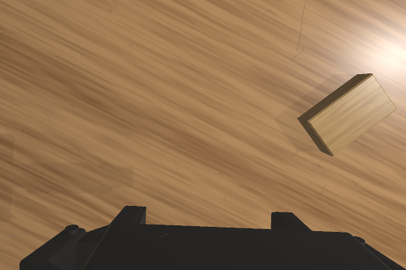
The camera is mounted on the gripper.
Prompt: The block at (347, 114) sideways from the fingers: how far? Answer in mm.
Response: To line the gripper up with the block at (347, 114), it needs to move 98 mm to the right.

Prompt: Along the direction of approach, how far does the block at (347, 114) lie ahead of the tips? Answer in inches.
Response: Moving straight along its axis, the tool tip reaches the level of the block at (347, 114) after 2.5 in.

